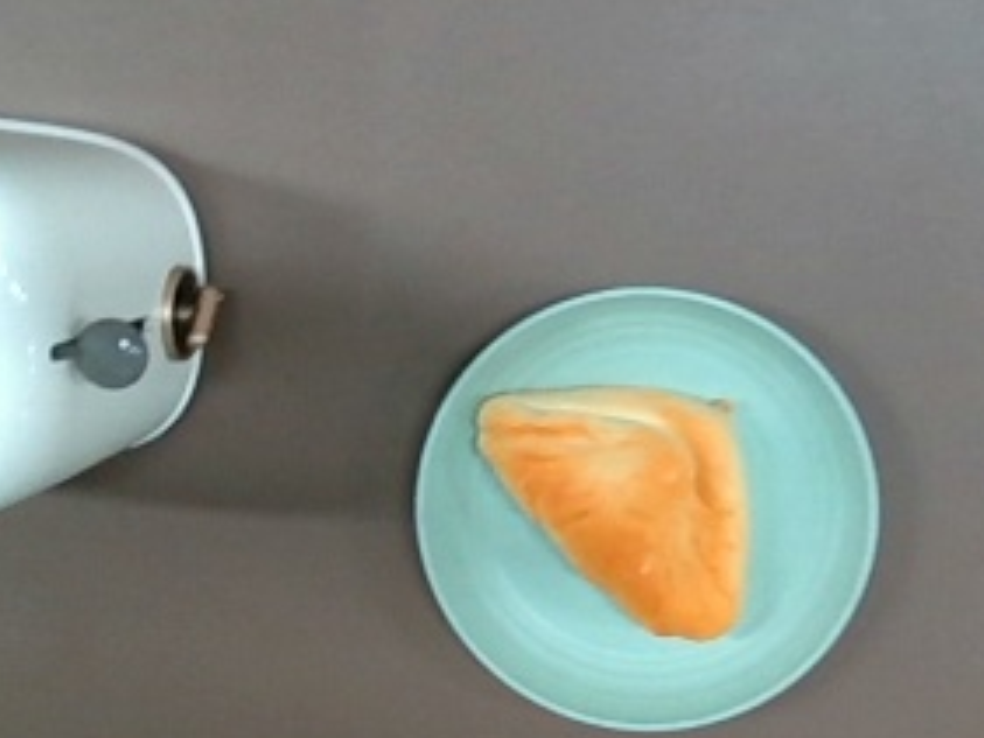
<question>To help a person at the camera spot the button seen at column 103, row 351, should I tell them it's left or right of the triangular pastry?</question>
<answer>left</answer>
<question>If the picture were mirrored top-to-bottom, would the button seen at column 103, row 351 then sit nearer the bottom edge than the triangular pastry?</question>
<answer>yes</answer>
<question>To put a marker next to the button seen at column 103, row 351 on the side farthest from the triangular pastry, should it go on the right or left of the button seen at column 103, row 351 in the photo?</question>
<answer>left</answer>
